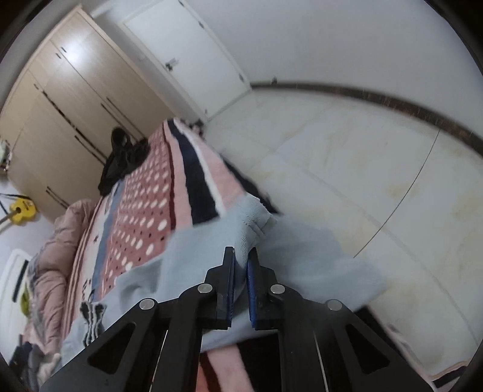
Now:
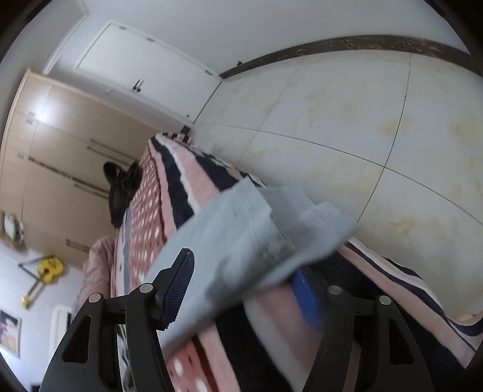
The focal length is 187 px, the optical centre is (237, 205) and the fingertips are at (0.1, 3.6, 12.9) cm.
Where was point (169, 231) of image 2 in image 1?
[182, 231]
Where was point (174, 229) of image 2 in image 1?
[191, 232]
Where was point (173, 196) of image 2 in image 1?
[192, 194]
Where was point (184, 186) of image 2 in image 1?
[210, 189]
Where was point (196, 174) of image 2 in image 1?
[227, 181]
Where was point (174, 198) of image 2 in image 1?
[195, 197]
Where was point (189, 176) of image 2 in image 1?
[217, 180]
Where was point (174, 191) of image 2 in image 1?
[194, 189]
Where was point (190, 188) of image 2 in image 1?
[218, 195]
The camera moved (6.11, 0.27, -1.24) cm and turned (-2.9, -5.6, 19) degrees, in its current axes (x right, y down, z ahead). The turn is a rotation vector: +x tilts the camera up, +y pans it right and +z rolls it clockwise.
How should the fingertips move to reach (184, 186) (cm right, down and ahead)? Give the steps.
Same point in image 1: (210, 189)
Lens distortion: small
Corrected for the turn = (210, 189) rotated by (2.9, 5.6, -19) degrees = (223, 186)
Shift in x = 223 - 184 = 39 px
Pixels from centre = 223 - 237 = -14 px
Depth = (focal length * move right - pixels from centre * move ahead) / shift = (187 * 6.11 - (-14) * (-1.24)) / 39 = (1142.57 - 17.36) / 39 = 1125.21 / 39 = 28.9 cm
Right of the camera ~ -8.4 cm
Down from the camera ~ -2.9 cm
From the fingertips = (right, down, depth) - fingertips = (-8.4, -2.9, 28.9) - (0.1, 3.6, 12.9) = (-8.5, -6.5, 16.0) cm
Between the fingers? no
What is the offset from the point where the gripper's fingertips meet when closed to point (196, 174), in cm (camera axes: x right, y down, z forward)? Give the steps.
Same point in image 1: (227, 181)
Lens distortion: small
Corrected for the turn = (227, 181) rotated by (2.9, 5.6, -19) degrees = (236, 173)
Shift in x = 236 - 196 = 40 px
Pixels from centre = 236 - 237 = -1 px
Depth = (focal length * move right - pixels from centre * move ahead) / shift = (187 * 6.11 - (-1) * (-1.24)) / 40 = (1142.57 - 1.24) / 40 = 1141.33 / 40 = 28.5 cm
Right of the camera ~ -6.4 cm
Down from the camera ~ -4.9 cm
From the fingertips = (right, down, depth) - fingertips = (-6.4, -4.9, 28.5) - (0.1, 3.6, 12.9) = (-6.5, -8.5, 15.6) cm
Between the fingers? no
